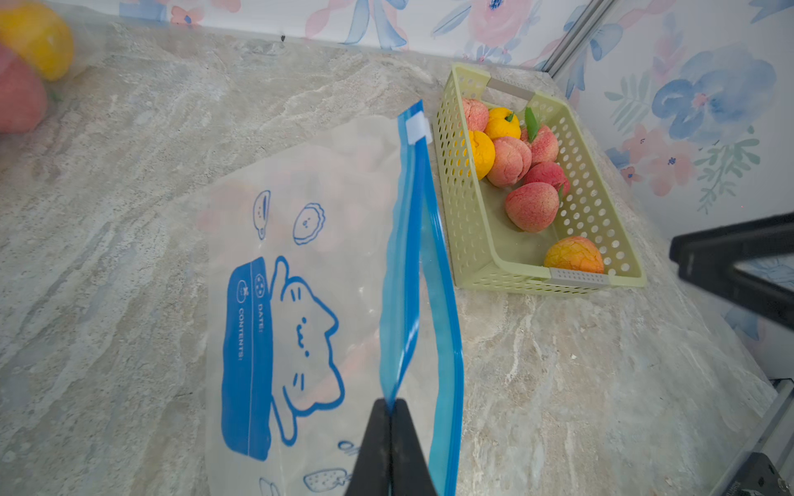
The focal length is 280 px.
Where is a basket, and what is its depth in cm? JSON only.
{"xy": [478, 236], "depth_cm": 28.3}
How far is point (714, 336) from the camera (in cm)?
44.4
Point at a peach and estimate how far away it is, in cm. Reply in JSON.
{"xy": [533, 202], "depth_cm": 35.9}
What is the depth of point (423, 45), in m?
0.54
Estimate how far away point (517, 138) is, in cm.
41.2
